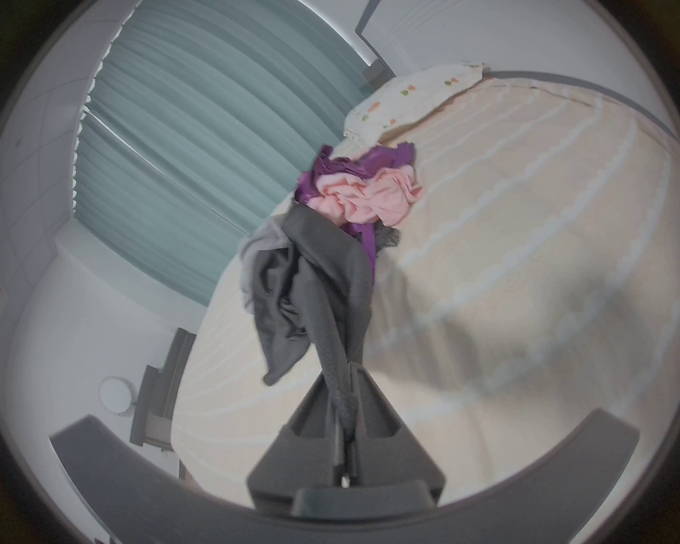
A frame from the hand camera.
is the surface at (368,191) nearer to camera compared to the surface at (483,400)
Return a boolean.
false
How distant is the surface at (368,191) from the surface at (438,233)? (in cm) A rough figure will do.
13
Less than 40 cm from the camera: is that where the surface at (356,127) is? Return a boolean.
false
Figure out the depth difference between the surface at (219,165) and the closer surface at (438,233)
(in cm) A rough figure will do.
100
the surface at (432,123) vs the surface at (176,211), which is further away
surface at (176,211)
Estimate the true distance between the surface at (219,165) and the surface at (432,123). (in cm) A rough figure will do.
156
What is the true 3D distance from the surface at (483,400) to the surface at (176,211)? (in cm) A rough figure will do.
225
